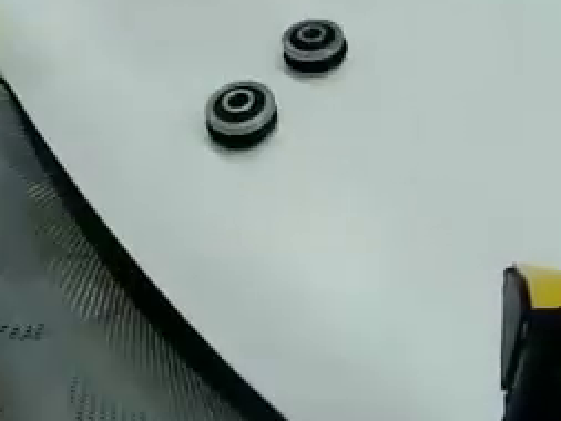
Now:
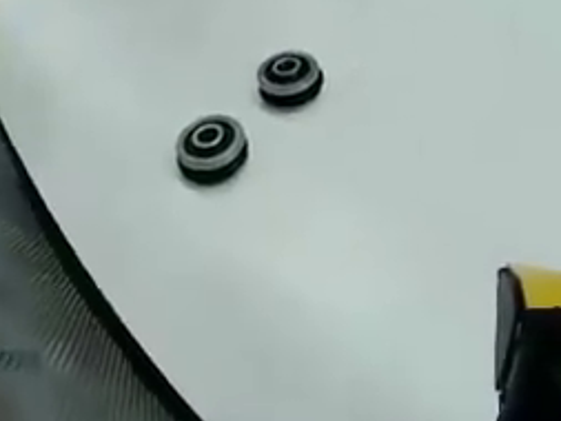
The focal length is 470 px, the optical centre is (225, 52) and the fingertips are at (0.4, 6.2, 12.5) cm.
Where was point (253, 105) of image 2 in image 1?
[279, 70]
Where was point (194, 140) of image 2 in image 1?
[224, 104]
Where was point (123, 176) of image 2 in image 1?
[147, 141]
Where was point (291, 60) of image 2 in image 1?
[316, 28]
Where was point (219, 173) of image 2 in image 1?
[249, 138]
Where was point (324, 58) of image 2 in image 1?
[347, 27]
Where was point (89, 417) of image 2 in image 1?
[106, 387]
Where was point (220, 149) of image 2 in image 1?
[250, 114]
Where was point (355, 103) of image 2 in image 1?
[376, 75]
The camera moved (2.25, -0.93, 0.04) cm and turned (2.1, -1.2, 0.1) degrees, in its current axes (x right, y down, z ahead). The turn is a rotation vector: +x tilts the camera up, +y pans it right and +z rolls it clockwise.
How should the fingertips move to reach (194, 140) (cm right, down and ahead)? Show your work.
In image 1: (224, 104)
Lens distortion: small
Corrected for the turn = (224, 104) rotated by (-2.1, 1.2, -0.1) degrees = (234, 122)
Parallax in x = 234 − 194 = 40 px
Pixels from centre = 234 − 225 = 9 px
Depth = (focal length × move right − pixels from centre × move ahead) / parallax = (470 × 2.25 − 9 × 0.04) / 40 = (1057.5 − 0.36) / 40 = 1057.14 / 40 = 26.4 cm
Right of the camera = (x − centre x) × depth / focal length = (194 − 225) × 26.4 / 470 = -1.7 cm
Down from the camera = (y − centre y) × depth / focal length = (140 − 52) × 26.4 / 470 = 4.9 cm
Offset = (right, down, depth) − fingertips = (-1.7, 4.9, 26.4) − (0.4, 6.2, 12.5) = (-2.1, -1.3, 13.9) cm
If I closed now, would that point be between the fingertips? no
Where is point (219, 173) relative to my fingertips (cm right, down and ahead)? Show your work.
In image 1: (249, 138)
Lens distortion: small
Corrected for the turn = (249, 138) rotated by (-2.1, 1.2, -0.1) degrees = (259, 156)
Parallax in x = 259 − 219 = 40 px
Pixels from centre = 259 − 225 = 34 px
Depth = (focal length × move right − pixels from centre × move ahead) / parallax = (470 × 2.25 − 34 × 0.04) / 40 = (1057.5 − 1.36) / 40 = 1056.14 / 40 = 26.4 cm
Right of the camera ≈ -0.3 cm
Down from the camera ≈ 7.0 cm
Offset = (right, down, depth) − fingertips = (-0.3, 7.0, 26.4) − (0.4, 6.2, 12.5) = (-0.7, 0.8, 13.9) cm
If I closed now, would that point be between the fingertips? no
